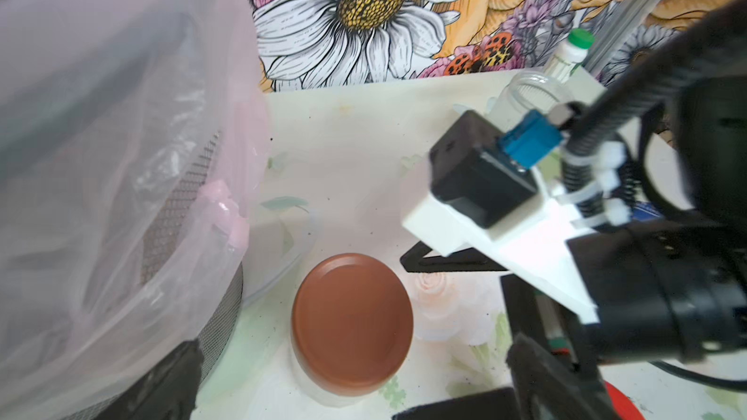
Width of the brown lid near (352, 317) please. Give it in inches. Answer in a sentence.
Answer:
The brown lid near (352, 317) has a width of 3.1 inches.
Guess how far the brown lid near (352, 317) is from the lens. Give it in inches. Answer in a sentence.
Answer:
The brown lid near (352, 317) appears at a camera distance of 8.1 inches.
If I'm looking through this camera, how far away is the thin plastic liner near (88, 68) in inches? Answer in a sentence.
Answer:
From where the picture was taken, the thin plastic liner near (88, 68) is about 2.3 inches away.
